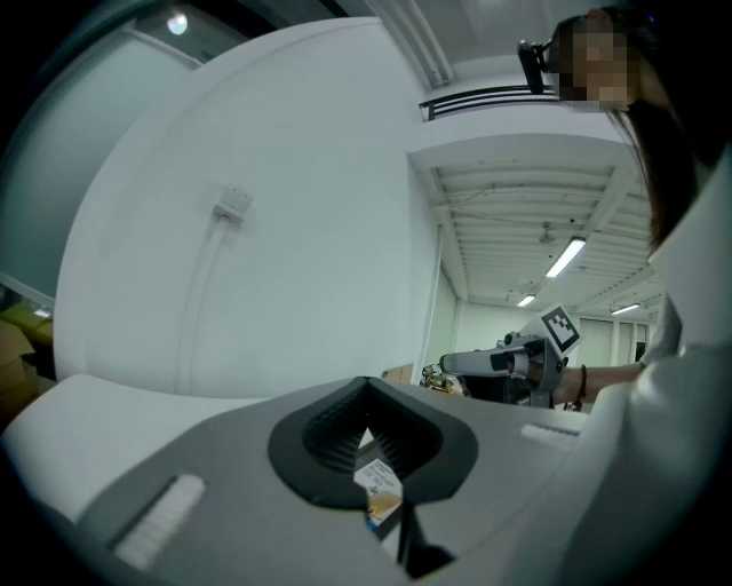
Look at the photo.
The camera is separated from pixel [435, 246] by 209.0 centimeters.
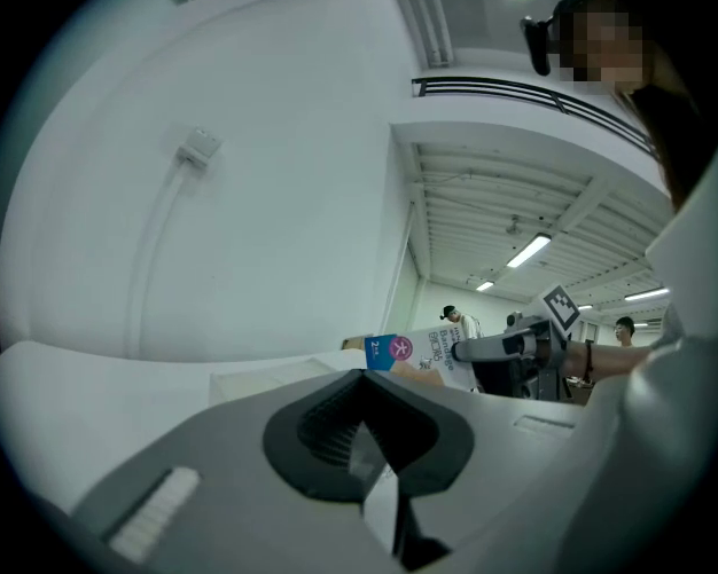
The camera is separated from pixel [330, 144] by 65.3 centimeters.
